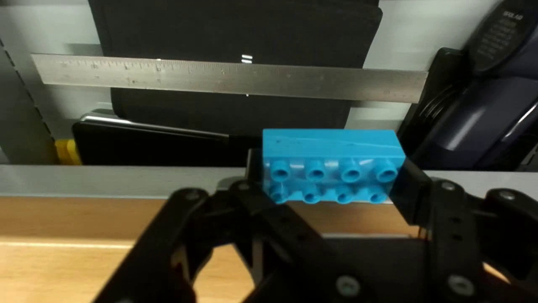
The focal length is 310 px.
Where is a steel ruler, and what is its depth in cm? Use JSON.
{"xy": [338, 83], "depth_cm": 26.1}
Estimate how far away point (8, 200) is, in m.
0.214
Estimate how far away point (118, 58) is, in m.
0.264
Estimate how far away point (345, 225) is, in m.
0.188
